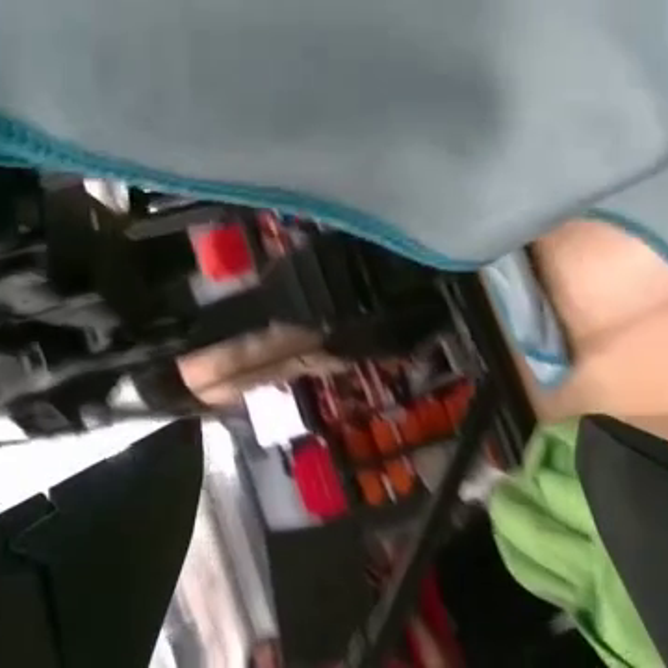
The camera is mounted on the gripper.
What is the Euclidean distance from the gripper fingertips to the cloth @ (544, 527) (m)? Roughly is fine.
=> 0.36
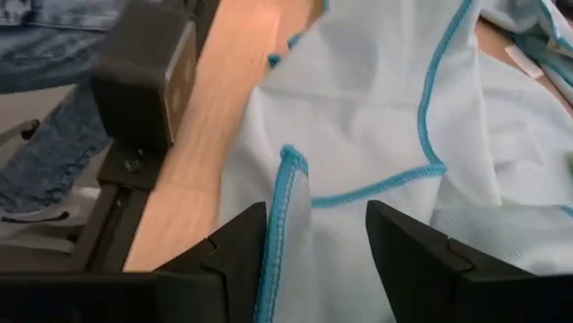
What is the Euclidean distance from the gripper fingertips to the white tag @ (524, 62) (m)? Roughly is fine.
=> 0.40
